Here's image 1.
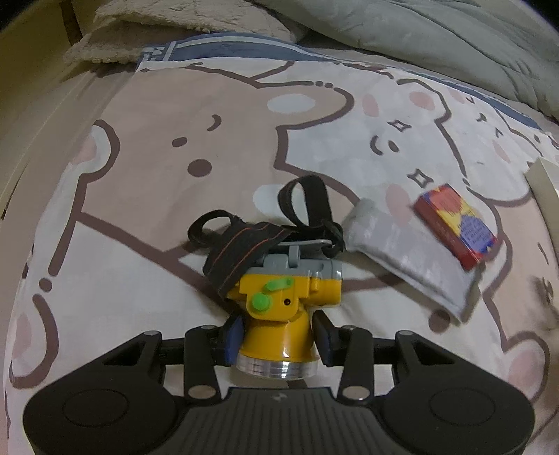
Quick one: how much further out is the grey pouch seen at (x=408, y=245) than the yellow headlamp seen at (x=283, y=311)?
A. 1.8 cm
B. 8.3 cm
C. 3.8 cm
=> B
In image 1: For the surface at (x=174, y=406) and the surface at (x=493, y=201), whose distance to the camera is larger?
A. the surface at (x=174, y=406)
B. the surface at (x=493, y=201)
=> B
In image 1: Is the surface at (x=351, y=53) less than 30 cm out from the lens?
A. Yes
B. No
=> B
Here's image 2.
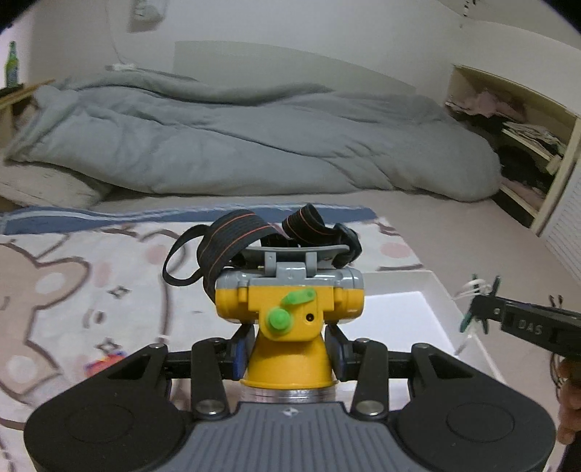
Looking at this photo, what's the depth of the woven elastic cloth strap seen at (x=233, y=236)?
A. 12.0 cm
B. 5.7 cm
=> A
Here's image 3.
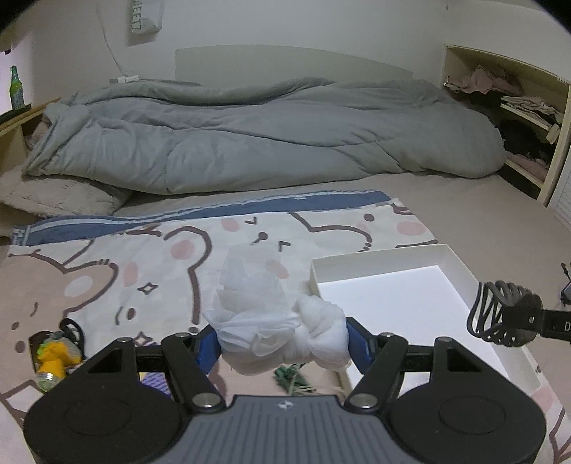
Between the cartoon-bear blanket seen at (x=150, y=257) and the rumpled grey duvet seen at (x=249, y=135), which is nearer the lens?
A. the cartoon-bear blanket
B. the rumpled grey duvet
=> A
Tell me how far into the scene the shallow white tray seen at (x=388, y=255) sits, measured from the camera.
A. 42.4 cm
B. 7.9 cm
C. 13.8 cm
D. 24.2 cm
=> A
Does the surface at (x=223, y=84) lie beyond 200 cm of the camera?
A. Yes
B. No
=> B
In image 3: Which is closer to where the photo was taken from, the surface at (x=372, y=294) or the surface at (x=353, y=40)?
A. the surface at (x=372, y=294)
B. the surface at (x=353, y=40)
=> A
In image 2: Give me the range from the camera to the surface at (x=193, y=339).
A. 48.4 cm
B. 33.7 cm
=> B
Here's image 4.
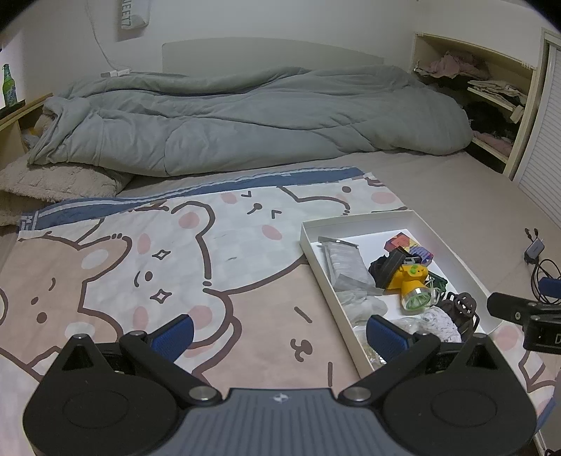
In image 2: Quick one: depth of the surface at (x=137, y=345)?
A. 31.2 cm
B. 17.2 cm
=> A
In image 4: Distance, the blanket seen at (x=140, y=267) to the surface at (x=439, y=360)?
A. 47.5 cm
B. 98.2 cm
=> A
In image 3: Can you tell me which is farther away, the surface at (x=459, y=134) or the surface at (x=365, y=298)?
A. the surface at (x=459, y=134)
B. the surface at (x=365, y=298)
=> A
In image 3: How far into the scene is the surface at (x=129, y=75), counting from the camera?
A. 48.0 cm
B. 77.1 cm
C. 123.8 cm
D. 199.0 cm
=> B
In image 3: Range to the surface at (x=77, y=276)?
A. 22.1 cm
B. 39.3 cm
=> B
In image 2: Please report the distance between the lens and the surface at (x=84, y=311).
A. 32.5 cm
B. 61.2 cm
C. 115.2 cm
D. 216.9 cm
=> A
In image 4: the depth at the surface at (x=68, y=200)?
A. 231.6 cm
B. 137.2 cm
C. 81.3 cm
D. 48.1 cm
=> D
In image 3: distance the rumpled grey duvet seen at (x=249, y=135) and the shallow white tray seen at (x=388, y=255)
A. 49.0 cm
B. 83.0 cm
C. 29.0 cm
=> A
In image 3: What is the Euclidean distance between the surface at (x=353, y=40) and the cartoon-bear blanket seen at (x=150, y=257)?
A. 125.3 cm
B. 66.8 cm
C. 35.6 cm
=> A
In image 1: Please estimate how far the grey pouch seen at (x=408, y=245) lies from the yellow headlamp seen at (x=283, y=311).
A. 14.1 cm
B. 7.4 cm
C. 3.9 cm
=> A
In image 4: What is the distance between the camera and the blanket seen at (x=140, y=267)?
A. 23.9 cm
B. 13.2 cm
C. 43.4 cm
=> C
